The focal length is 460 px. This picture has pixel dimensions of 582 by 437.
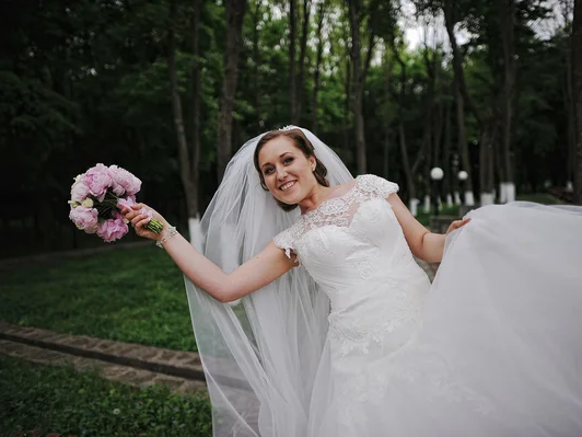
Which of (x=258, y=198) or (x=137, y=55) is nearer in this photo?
(x=258, y=198)

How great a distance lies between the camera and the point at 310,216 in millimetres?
2587

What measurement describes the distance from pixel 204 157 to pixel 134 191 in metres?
17.2

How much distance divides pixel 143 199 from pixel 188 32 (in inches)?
486

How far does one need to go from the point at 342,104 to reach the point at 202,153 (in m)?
14.4

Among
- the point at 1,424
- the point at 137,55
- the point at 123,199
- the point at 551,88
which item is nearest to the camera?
the point at 123,199

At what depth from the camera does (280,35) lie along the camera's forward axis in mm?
22133

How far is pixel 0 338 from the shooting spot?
22.8 feet

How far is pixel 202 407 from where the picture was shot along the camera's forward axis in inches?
165

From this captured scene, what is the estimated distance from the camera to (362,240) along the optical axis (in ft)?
8.03

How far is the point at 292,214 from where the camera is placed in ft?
9.56

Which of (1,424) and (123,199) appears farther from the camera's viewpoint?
(1,424)

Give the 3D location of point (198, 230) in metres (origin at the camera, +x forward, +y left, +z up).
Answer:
(3.03, 0.61, -0.08)

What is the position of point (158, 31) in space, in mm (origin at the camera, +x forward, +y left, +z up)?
(12185, 3537, 4981)

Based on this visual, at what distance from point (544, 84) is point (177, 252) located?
31453 mm

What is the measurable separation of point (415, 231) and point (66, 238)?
1986 centimetres

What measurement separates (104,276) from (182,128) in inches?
178

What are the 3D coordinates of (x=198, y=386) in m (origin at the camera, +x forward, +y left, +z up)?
(4.97, 1.00, -1.82)

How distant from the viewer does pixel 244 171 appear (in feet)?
9.58

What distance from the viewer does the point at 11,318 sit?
7.67 m

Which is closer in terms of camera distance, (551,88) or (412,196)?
(412,196)

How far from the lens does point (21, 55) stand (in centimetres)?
1214

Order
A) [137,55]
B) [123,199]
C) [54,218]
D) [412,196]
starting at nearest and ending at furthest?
[123,199]
[137,55]
[54,218]
[412,196]
